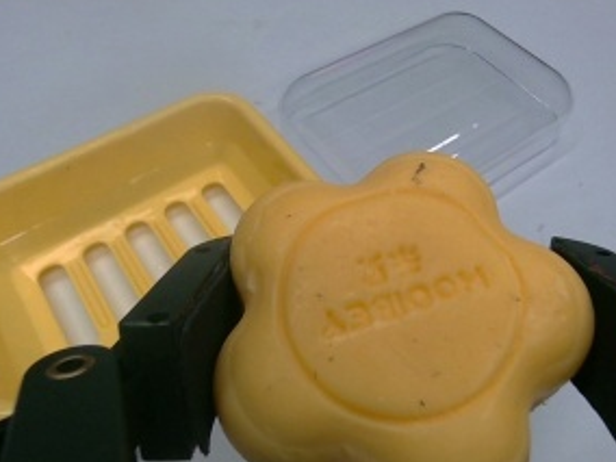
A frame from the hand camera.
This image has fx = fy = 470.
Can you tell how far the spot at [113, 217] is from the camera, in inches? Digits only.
8

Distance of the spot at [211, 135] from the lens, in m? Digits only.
0.21

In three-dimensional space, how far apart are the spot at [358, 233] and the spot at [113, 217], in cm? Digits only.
16

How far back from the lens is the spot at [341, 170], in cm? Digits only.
22

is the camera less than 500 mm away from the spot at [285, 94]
Yes.

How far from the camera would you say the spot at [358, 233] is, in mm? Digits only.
63

